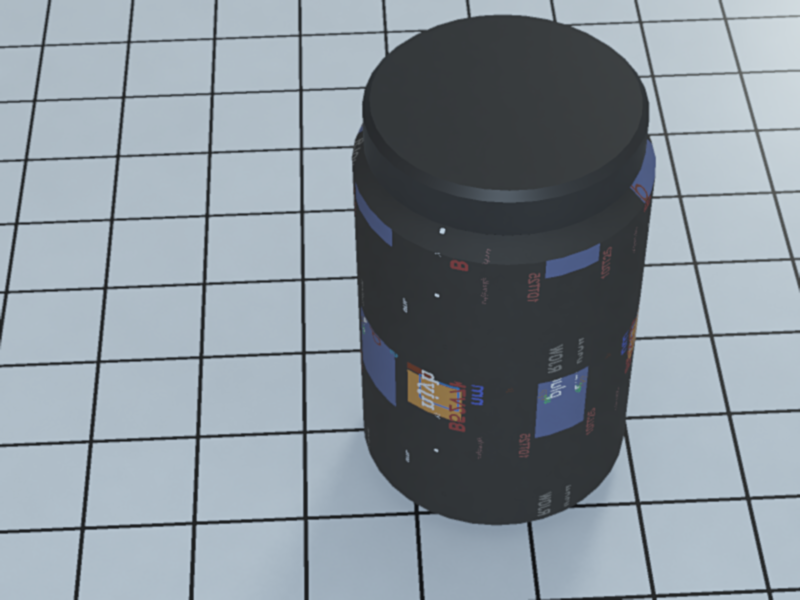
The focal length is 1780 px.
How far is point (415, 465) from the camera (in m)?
0.508
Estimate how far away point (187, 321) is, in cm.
58.1
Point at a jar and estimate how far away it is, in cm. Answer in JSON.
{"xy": [500, 263], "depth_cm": 43.8}
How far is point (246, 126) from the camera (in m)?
0.648
